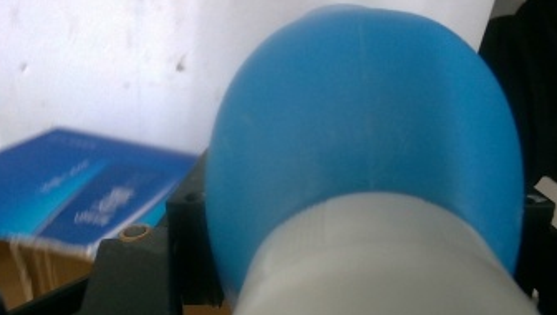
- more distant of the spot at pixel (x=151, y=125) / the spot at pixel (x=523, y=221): the spot at pixel (x=151, y=125)
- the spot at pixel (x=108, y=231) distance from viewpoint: 24.2 centimetres
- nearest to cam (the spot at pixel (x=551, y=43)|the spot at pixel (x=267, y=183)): the spot at pixel (x=267, y=183)
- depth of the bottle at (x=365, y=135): 7.5 centimetres
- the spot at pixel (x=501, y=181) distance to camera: 7.8 centimetres
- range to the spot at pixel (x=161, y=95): 34.5 centimetres
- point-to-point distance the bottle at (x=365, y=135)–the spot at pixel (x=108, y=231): 21.7 centimetres
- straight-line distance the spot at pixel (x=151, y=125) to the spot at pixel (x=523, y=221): 33.3 centimetres
